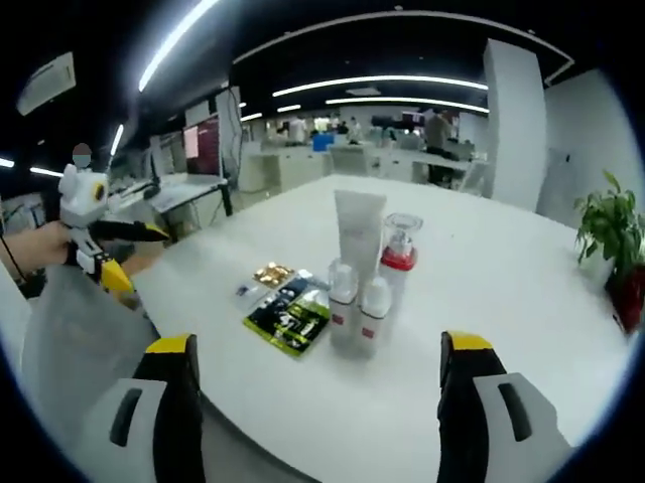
What distance is the tube @ [359, 236] from the camera at in millimetres? Format: JSON
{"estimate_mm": 243}

From the camera's point of view, is the spot at pixel [478, 327] more than 450 mm away? Format: JSON
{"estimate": false}

Distance, the spot at pixel [360, 244] to the packets @ [287, 314] in millimetres? Format: JSON
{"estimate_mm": 165}

Which is closest to the camera between the spot at pixel [476, 259] and the packets @ [287, 314]? Format: JSON
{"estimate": "packets @ [287, 314]"}

How far from the camera would you say the spot at pixel [265, 330] is in millimetres? Format: JSON
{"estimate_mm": 292}

Distance between the spot at pixel [278, 391] and the tube @ [359, 236] please
Measure in millimetres. Format: JSON
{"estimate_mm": 211}

